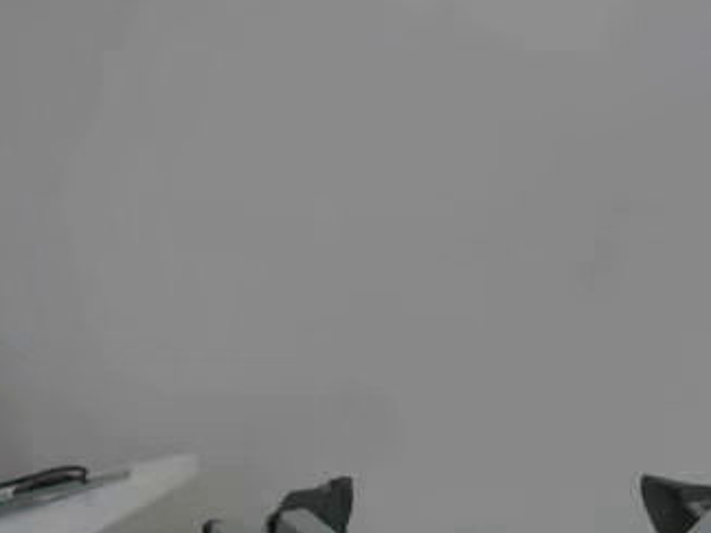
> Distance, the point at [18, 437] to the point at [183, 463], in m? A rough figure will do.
0.24 metres
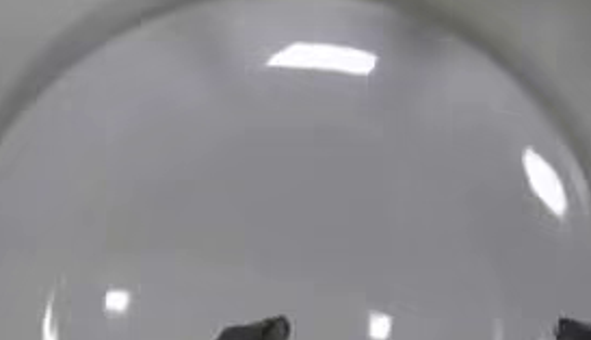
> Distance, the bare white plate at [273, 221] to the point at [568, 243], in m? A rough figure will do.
0.15 metres
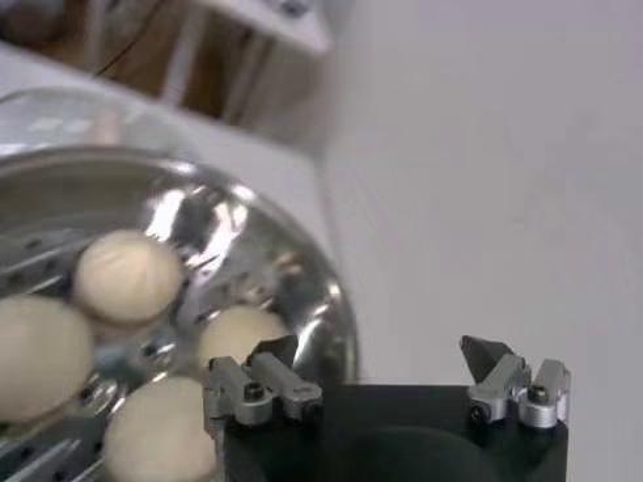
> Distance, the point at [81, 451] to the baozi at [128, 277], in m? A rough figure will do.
0.12 metres
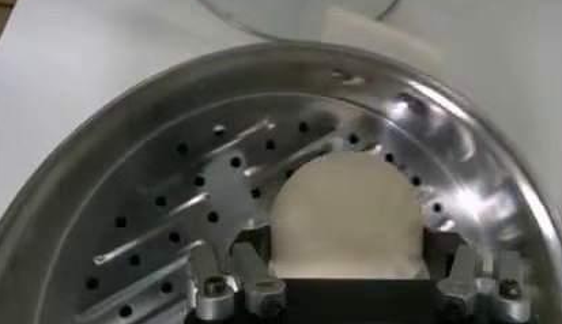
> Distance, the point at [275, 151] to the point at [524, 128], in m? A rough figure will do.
0.34 metres
